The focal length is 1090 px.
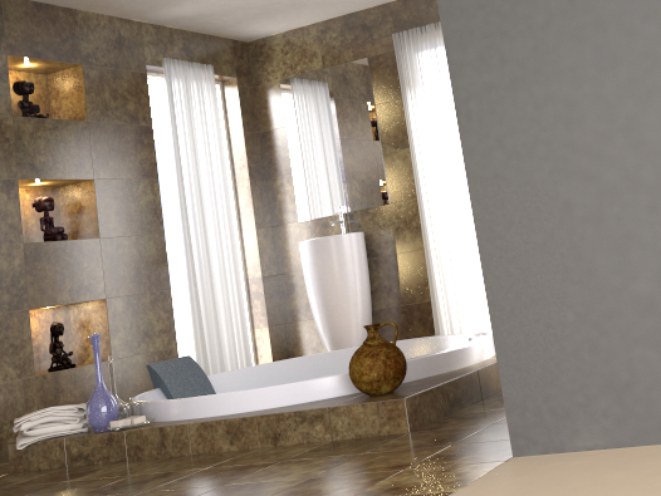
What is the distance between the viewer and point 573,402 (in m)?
3.17

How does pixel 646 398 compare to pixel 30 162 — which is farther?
pixel 30 162

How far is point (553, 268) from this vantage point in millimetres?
3178

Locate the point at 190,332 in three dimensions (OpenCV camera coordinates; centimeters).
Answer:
(-101, 59, 836)

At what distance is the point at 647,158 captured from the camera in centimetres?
301

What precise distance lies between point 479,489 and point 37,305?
3.95 metres

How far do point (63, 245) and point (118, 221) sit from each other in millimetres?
485

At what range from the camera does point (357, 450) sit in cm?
397

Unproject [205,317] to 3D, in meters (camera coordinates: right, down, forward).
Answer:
(-0.81, 0.43, 7.45)

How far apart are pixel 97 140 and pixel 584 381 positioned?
174 inches

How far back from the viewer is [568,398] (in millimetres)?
3178

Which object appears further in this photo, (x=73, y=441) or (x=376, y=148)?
(x=376, y=148)

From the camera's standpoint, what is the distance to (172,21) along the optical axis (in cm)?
746

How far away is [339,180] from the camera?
26.2ft

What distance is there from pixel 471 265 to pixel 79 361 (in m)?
2.54

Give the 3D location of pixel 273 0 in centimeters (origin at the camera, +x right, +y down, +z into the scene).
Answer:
(-40, -166, 724)

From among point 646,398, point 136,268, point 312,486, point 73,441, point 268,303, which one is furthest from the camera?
point 268,303

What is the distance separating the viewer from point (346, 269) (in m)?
7.57

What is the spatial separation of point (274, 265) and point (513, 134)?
518 cm

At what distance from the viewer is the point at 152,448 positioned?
4.78 metres

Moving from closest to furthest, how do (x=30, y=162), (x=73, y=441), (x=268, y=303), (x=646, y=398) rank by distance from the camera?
(x=646, y=398) → (x=73, y=441) → (x=30, y=162) → (x=268, y=303)

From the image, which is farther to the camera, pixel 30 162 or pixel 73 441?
pixel 30 162

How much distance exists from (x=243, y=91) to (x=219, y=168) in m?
0.75
